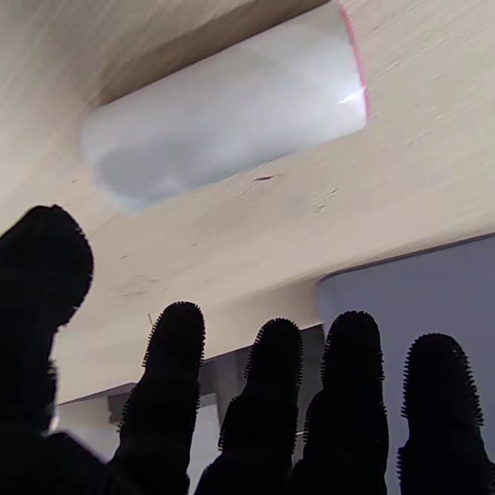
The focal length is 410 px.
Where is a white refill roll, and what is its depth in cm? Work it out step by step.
Location: (265, 101)
Endpoints: (93, 167), (359, 60)
Size in the image = √((359 − 93)² + (167 − 60)²) = 287 px
Actual size ≈ 10.4 cm
Distance from the camera = focal length × actual size / size in the image = 410 × 10.4 / 287 = 14.9 cm
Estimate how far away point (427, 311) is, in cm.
36.0
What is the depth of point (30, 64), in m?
0.148
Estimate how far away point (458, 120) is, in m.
0.216
